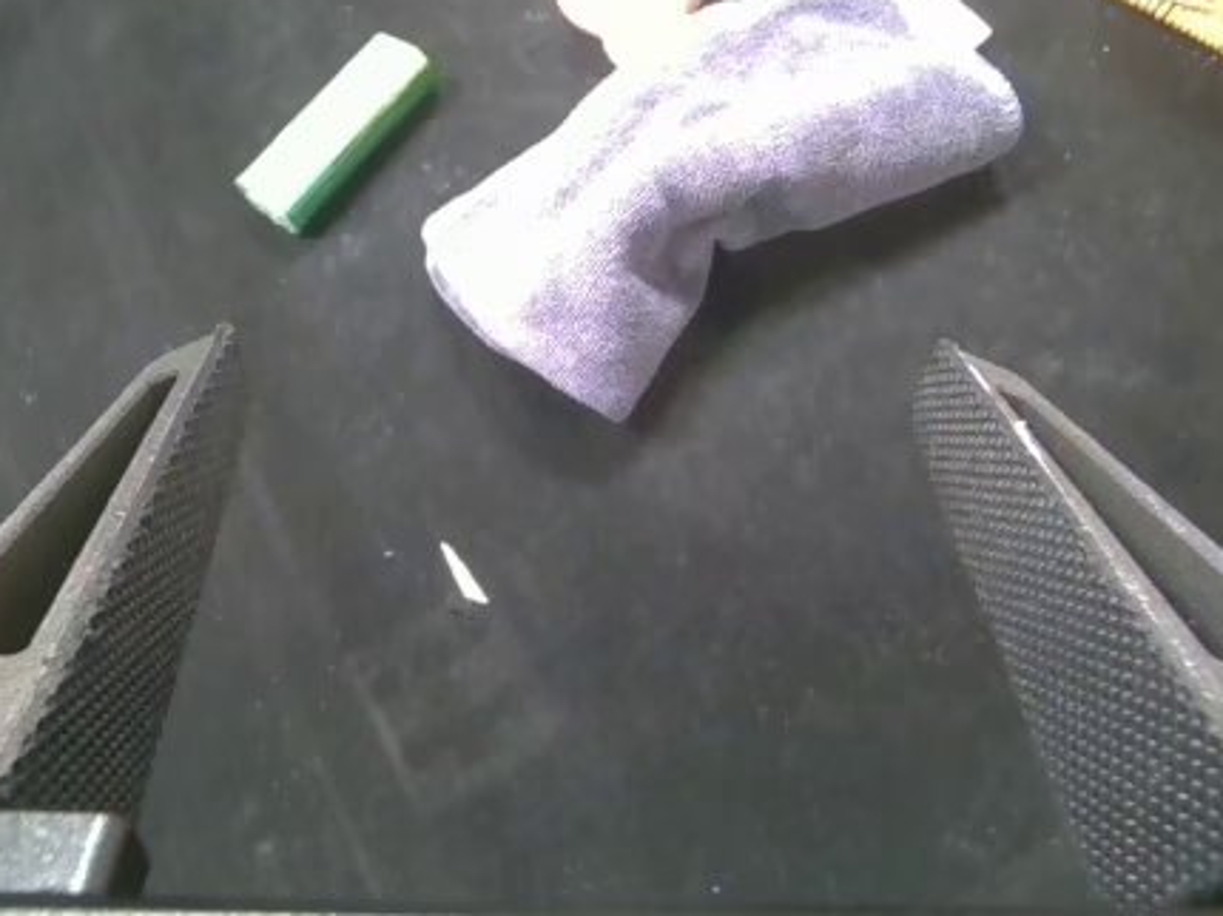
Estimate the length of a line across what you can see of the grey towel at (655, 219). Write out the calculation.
Actual size ≈ 16.4 cm
Edges: (483, 340), (936, 24)
Size in pixels = √((936 - 483)² + (340 - 24)²) = 552 px
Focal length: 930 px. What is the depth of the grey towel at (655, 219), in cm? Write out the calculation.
Distance = focal length · actual size / size in pixels = 930 · 16.4 / 552 = 27.6 cm
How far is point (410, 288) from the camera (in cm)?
31.8
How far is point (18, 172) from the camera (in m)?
0.398
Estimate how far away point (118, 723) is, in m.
0.085
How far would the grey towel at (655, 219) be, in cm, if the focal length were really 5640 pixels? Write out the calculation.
Distance = focal length · actual size / size in pixels = 5640 · 16.4 / 552 = 167.6 cm
